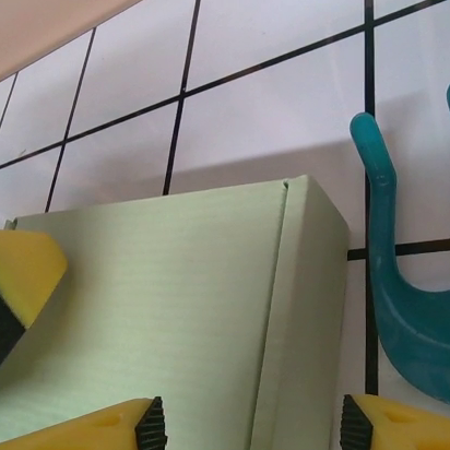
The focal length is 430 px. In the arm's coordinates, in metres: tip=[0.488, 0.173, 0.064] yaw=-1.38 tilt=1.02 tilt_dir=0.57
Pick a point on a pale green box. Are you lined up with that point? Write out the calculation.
Pale green box: at (196, 299)
Where the gripper would land, going straight down: (279, 424)
Gap right in the picture ≈ -0.023 m
Gap up in the picture ≈ 0.034 m
Picture right, in the arm's axes = (cos(yaw), sin(yaw)) = (cos(-1.38), sin(-1.38)) = (0.190, -0.982)
Picture up, in the arm's axes = (-sin(yaw), cos(yaw)) = (0.982, 0.190)
Move = gap right * picture right + gap up * picture up = -0.023 * (0.190, -0.982) + 0.034 * (0.982, 0.190) = (0.029, 0.029) m
Target = tip + move = (0.488, 0.173) + (0.029, 0.029) = (0.517, 0.202) m
Distance to move = sqrt(0.029^2 + 0.029^2) = 0.041 m
Lined up (within 0.02 m)? 0.041 >= 0.02, so no
